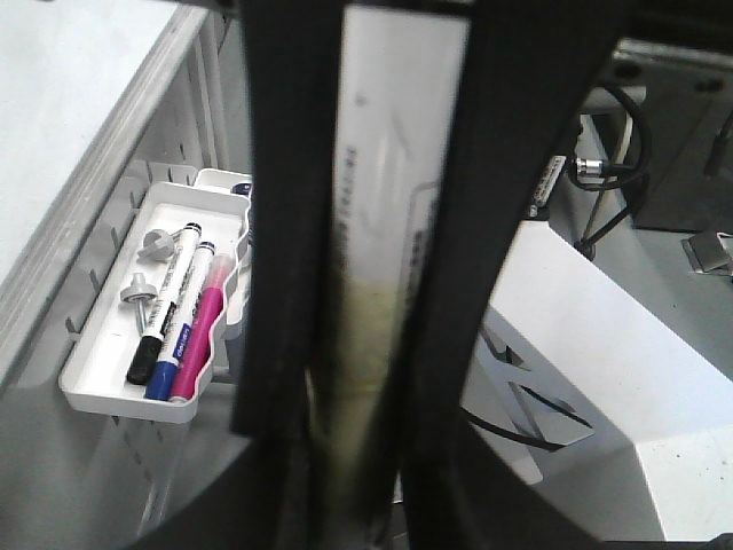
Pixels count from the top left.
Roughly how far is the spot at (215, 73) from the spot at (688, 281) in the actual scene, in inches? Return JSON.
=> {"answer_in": 57.1}
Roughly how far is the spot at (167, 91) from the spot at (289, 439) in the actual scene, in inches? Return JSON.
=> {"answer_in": 12.9}
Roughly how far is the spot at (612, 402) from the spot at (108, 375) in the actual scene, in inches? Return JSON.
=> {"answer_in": 14.0}
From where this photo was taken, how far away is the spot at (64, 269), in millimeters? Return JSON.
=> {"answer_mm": 254}
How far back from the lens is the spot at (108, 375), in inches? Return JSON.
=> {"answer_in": 15.0}
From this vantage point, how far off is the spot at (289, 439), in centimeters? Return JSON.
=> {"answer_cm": 8.3}
